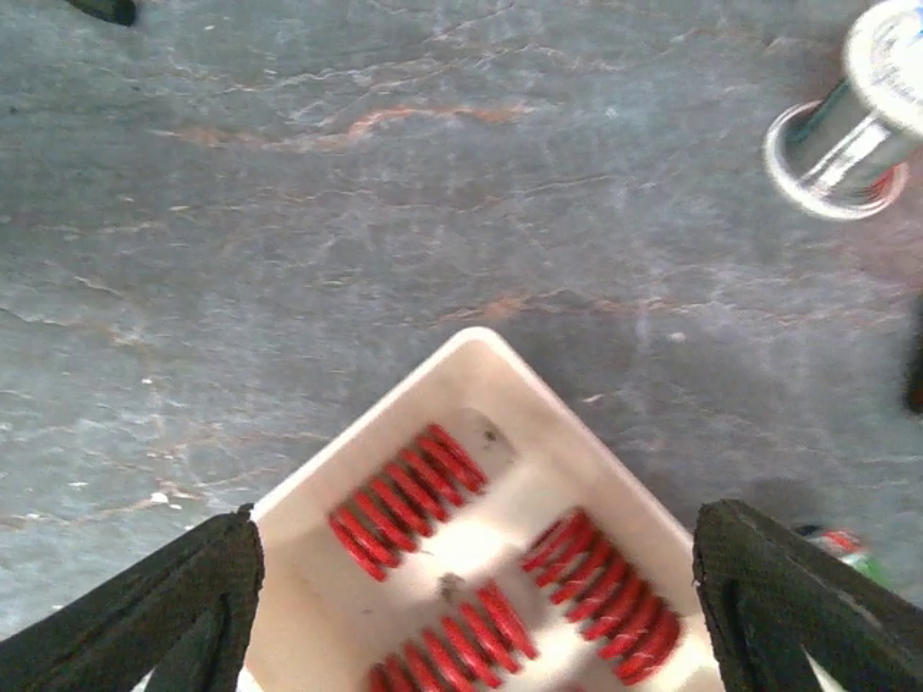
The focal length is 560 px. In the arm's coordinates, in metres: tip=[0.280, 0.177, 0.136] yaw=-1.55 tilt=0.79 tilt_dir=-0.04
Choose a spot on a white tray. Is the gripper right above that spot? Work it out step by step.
White tray: at (498, 524)
Going straight down, the gripper lands at: (450, 533)
Error right in the image ~ 0.018 m
Error up in the image ~ 0.003 m
Image right, in the arm's axes = (cos(yaw), sin(yaw)) = (cos(-1.55), sin(-1.55)) = (0.021, -1.000)
Image up, in the arm's axes = (-sin(yaw), cos(yaw)) = (1.000, 0.021)
Move = error right * image right + error up * image up = 0.018 * (0.021, -1.000) + 0.003 * (1.000, 0.021) = (0.003, -0.018) m
Goal = tip + move = (0.280, 0.177) + (0.003, -0.018) = (0.283, 0.159) m
Length of the move = sqrt(0.003**2 + (-0.018)**2) = 0.018 m
Lined up (within 0.02 m)? 0.018 < 0.02, so yes
